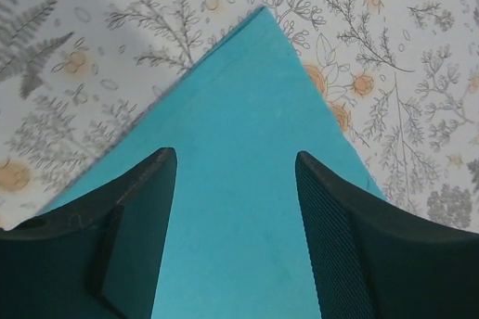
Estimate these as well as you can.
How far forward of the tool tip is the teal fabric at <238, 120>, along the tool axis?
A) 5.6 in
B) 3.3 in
B) 3.3 in
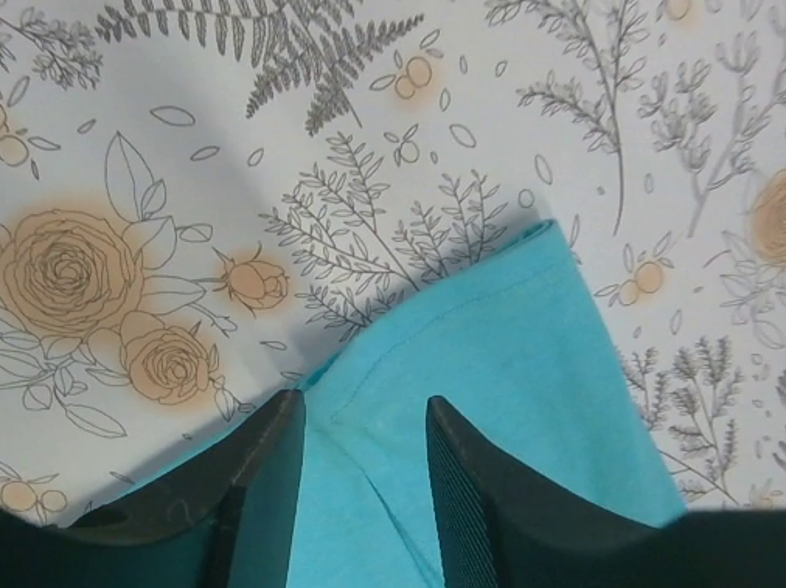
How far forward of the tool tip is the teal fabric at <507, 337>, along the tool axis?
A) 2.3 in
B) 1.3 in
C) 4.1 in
A) 2.3 in
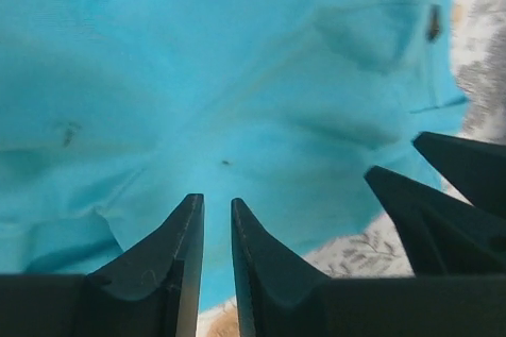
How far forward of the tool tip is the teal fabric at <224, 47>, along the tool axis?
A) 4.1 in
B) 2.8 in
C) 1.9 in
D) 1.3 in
B) 2.8 in
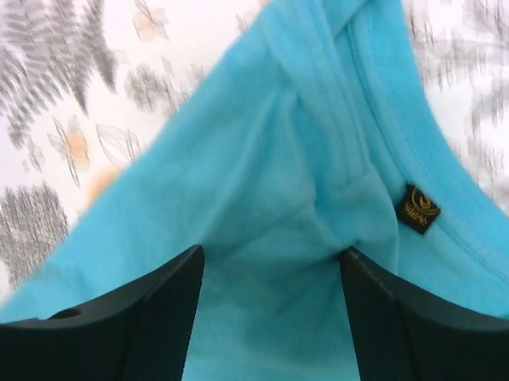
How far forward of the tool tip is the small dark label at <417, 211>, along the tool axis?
0.3 in
